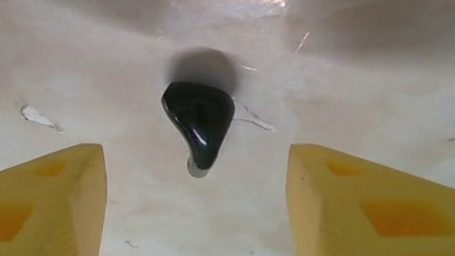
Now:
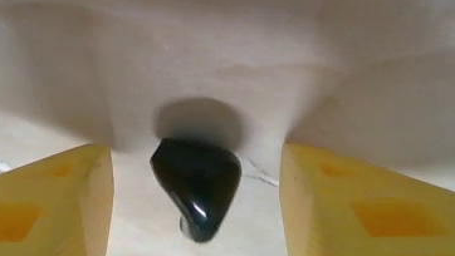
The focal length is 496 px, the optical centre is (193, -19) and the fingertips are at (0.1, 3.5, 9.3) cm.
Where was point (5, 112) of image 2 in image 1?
[46, 67]
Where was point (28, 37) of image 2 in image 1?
out of view
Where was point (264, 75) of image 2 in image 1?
[251, 27]
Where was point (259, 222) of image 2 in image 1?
[256, 168]
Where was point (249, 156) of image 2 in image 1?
[242, 99]
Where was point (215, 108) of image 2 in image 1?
[213, 56]
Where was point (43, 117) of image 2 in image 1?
[76, 71]
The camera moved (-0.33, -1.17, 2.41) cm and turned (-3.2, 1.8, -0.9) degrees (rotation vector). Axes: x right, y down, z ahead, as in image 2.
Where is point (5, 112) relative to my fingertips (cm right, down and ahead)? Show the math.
In image 1: (46, 67)
Lens distortion: small
Without the rotation = (46, 67) rotated by (3.2, -1.8, 0.9) degrees = (29, 37)
Parallax in y = 37 - 112 = -75 px
Pixels from centre = 37 - (-19) = 56 px
Depth = (focal length × move down - pixels from centre × move ahead) / parallax = (496 × (-1.17) - 56 × 2.41) / (-75) = (-580.32 - 134.96) / (-75) = -715.28 / (-75) = 9.5 cm
Right of the camera = (x - centre x) × depth / focal length = (5 - 193) × 9.5 / 496 = -3.6 cm
Down from the camera = (y - centre y) × depth / focal length = (112 - (-19)) × 9.5 / 496 = 2.5 cm
Offset = (right, down, depth) - fingertips = (-3.6, 2.5, 9.5) - (0.1, 3.5, 9.3) = (-3.7, -1.0, 0.2) cm
Would closing now pinch that exact spot? maybe
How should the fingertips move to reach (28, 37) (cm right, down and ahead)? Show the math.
In image 1: out of view, so can't triangulate
Estimated depth ≈ 8.2 cm
Right of the camera = (x - centre x) × depth / focal length = (28 - 193) × 8.2 / 496 = -2.7 cm
Down from the camera = (y - centre y) × depth / focal length = (37 - (-19)) × 8.2 / 496 = 0.9 cm
Offset = (right, down, depth) - fingertips = (-2.7, 0.9, 8.2) - (0.1, 3.5, 9.3) = (-2.8, -2.6, -1.1) cm
Would closing now pinch that exact spot? no
